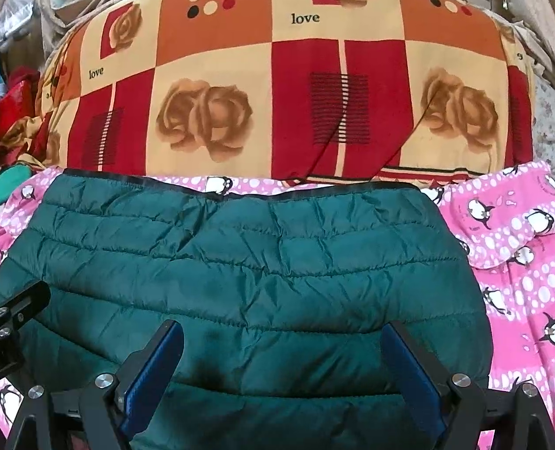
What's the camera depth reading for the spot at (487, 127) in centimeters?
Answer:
40.5 cm
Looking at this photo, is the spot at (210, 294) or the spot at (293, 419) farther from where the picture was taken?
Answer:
The spot at (210, 294)
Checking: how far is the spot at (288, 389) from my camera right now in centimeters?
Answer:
12.6 cm
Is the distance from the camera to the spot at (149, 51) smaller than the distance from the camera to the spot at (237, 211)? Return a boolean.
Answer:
False
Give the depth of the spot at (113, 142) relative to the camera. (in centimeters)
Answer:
51.8 cm
